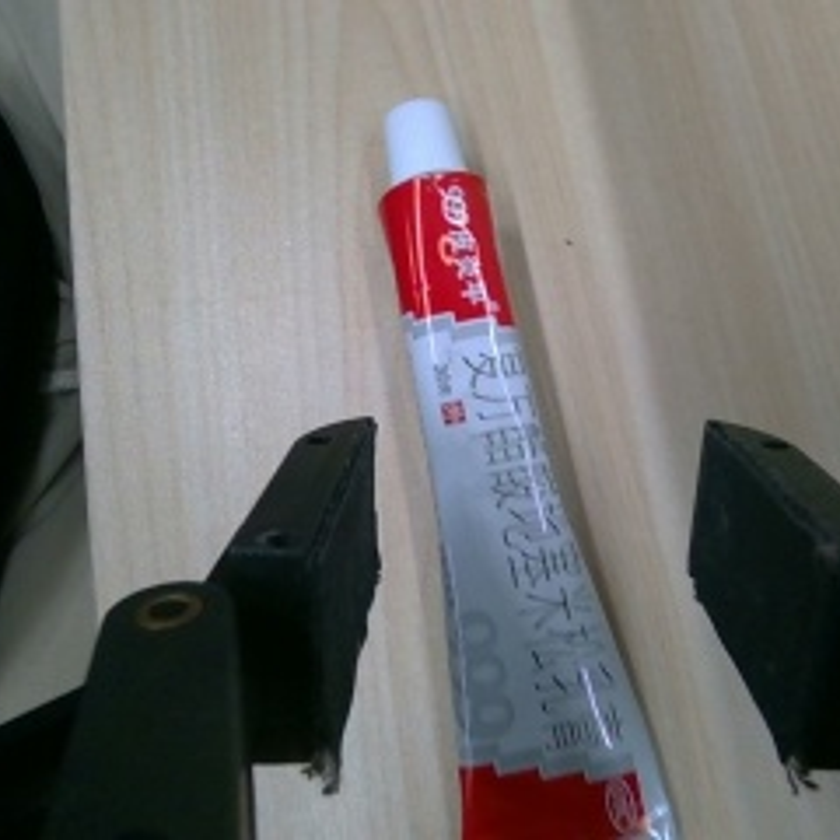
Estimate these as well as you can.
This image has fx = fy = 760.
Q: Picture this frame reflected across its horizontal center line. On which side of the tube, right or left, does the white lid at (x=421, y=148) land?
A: left
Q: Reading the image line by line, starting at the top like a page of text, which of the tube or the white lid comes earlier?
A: the white lid
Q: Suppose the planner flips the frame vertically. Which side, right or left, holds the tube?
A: right
